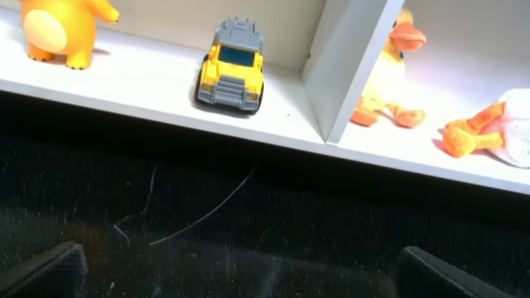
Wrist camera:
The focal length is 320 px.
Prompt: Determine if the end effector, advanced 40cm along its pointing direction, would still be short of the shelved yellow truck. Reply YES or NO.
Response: NO

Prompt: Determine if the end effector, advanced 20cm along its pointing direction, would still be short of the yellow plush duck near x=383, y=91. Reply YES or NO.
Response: YES

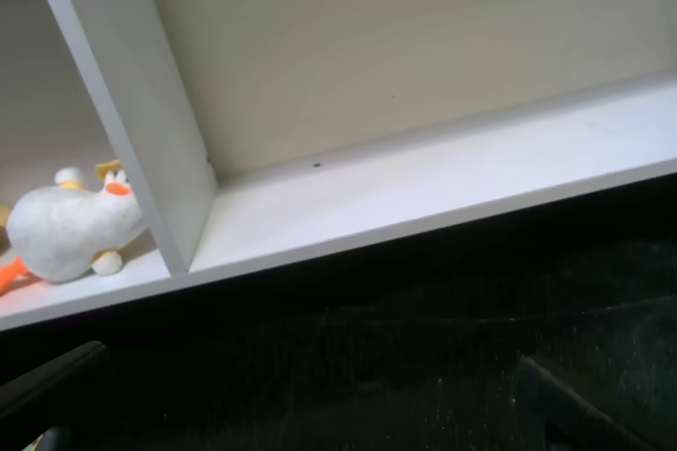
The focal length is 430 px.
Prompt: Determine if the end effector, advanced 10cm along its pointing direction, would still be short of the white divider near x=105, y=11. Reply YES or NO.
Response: YES

